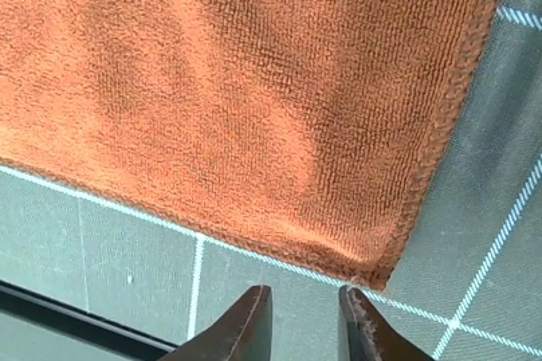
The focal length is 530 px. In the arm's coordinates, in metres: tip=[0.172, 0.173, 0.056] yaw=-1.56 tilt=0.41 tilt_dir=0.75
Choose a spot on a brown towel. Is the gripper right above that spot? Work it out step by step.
Brown towel: pixel (248, 77)
Spot straight below the gripper: (339, 220)
Error right in the picture ≈ -0.031 m
Error up in the picture ≈ 0.047 m
Picture right, in the arm's axes = (cos(yaw), sin(yaw)) = (cos(-1.56), sin(-1.56)) = (0.011, -1.000)
Picture up, in the arm's axes = (-sin(yaw), cos(yaw)) = (1.000, 0.011)
Move = error right × picture right + error up × picture up = -0.031 × (0.011, -1.000) + 0.047 × (1.000, 0.011) = (0.047, 0.032) m
New position = tip + move = (0.172, 0.173) + (0.047, 0.032) = (0.219, 0.205) m
Length of the move = √(0.047² + 0.032²) = 0.057 m
Lined up (within 0.02 m)? 0.057 ≥ 0.02, so no
